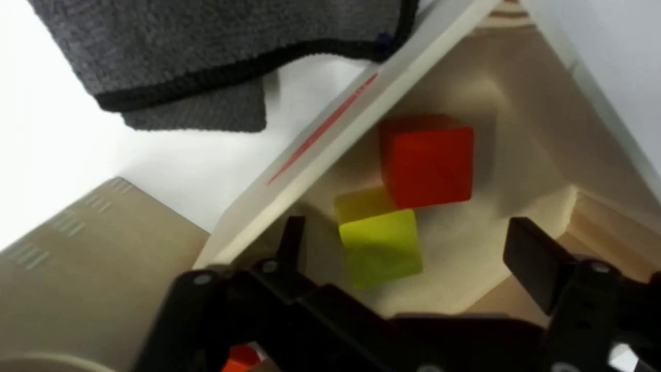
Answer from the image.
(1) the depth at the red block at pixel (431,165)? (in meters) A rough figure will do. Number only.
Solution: 0.13
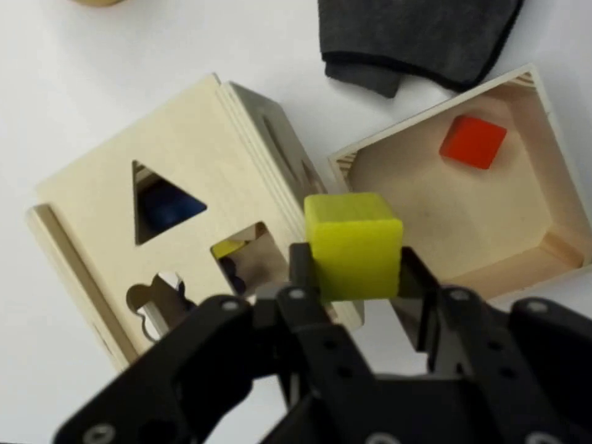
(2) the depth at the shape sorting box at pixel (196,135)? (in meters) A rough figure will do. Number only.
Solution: 0.23
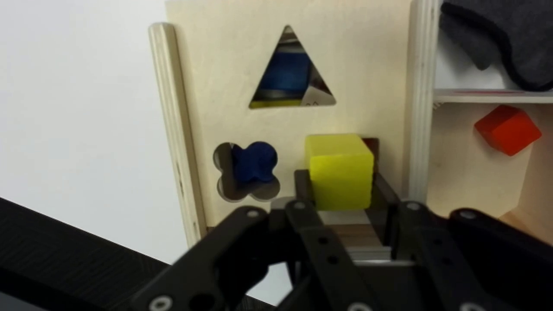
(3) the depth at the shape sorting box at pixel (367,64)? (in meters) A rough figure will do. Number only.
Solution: 0.16
